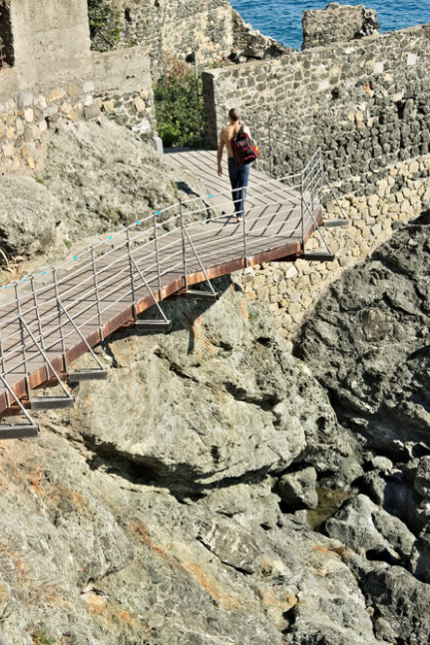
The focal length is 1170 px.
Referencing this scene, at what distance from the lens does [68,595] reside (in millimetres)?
13218

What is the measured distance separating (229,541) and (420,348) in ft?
22.3

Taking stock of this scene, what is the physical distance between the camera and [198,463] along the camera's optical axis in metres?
17.5

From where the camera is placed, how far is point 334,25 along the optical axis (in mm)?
30813

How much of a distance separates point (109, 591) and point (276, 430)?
6047 millimetres

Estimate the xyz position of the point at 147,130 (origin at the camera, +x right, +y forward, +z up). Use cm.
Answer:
(-111, 1911, 316)

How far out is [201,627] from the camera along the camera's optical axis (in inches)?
566

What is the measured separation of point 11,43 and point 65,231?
281cm

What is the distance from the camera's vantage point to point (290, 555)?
17916mm

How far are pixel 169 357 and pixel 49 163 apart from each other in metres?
3.33

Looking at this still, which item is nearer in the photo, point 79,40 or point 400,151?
point 79,40

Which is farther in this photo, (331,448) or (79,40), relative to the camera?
(331,448)

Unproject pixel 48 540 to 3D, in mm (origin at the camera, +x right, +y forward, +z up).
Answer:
(-1905, 13384, -2498)

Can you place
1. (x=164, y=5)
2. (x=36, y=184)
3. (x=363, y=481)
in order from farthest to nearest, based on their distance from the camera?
(x=164, y=5) > (x=363, y=481) > (x=36, y=184)

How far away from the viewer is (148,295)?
48.0ft

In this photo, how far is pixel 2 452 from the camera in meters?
13.9

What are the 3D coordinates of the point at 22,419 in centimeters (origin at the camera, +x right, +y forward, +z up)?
(-237, 1436, -119)

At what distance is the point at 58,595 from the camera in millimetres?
12999

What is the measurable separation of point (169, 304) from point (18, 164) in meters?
2.91

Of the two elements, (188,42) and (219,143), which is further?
(188,42)

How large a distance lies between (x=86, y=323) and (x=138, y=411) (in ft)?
9.34

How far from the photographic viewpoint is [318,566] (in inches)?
718

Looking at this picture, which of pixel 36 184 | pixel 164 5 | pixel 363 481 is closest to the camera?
pixel 36 184
